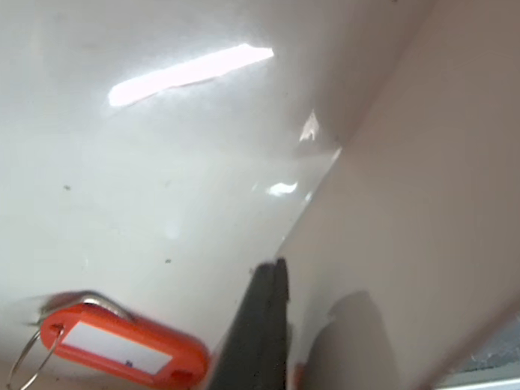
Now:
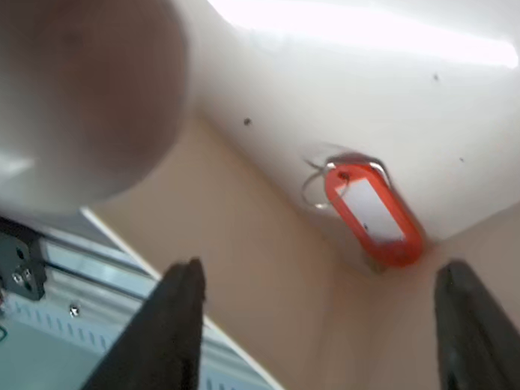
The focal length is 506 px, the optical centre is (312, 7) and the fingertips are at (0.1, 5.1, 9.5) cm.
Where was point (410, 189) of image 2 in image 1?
[147, 306]
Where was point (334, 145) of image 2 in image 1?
[36, 296]
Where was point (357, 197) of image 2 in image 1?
[92, 341]
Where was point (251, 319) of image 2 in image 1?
out of view
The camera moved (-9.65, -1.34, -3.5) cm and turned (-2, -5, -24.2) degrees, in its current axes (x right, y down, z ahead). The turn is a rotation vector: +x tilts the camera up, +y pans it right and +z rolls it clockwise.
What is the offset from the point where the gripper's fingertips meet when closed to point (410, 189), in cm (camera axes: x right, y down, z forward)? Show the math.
Match in image 1: (147, 306)
Lens distortion: small
Corrected for the turn = (147, 306) rotated by (2, 5, 24.2) degrees = (98, 194)
Disparity in x = 98 - 410 = -312 px
Pixels from centre = 98 - 312 = -214 px
Depth = (focal length · move right - pixels from centre · move ahead) / disparity = (506 · (-9.65) - (-214) · (-3.5)) / (-312) = (-4882.9 - 749) / (-312) = -5631.9 / (-312) = 18.1 cm
Right of the camera ≈ 3.5 cm
Down from the camera ≈ 6.0 cm
Offset = (right, down, depth) - fingertips = (3.5, 6.0, 18.1) - (0.1, 5.1, 9.5) = (3.4, 0.9, 8.6) cm
Between the fingers? no
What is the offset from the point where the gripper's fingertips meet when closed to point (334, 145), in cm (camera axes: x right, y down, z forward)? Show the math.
Match in image 1: (36, 296)
Lens distortion: small
Corrected for the turn = (36, 296) rotated by (2, 5, 24.2) degrees = (10, 140)
Disparity in x = 10 - 334 = -324 px
Pixels from centre = 10 - 312 = -302 px
Depth = (focal length · move right - pixels from centre · move ahead) / disparity = (506 · (-9.65) - (-302) · (-3.5)) / (-324) = (-4882.9 - 1057) / (-324) = -5939.9 / (-324) = 18.3 cm
Right of the camera ≈ 0.8 cm
Down from the camera ≈ 4.7 cm
Offset = (right, down, depth) - fingertips = (0.8, 4.7, 18.3) - (0.1, 5.1, 9.5) = (0.7, -0.4, 8.8) cm
Between the fingers? no
